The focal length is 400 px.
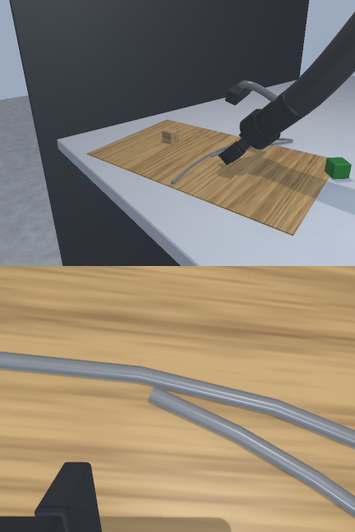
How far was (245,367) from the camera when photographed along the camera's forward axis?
0.145 m

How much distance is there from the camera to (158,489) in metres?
0.129

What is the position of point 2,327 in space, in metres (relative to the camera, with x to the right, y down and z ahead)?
(-0.060, -0.025, 0.147)

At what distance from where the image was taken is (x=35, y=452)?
0.132 meters

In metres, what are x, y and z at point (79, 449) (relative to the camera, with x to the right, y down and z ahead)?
(-0.032, 0.017, 0.132)

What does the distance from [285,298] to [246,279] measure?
0.055 ft

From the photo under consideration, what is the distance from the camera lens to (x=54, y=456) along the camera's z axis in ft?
0.432

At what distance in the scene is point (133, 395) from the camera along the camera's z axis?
0.140 m

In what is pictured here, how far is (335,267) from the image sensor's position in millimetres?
162

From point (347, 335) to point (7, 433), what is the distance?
4.95 inches

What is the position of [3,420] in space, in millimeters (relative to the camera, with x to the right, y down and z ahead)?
(-56, 7, 135)

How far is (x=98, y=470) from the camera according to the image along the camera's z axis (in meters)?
0.130

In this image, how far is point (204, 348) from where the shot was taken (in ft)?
0.482

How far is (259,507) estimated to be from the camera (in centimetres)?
12.7
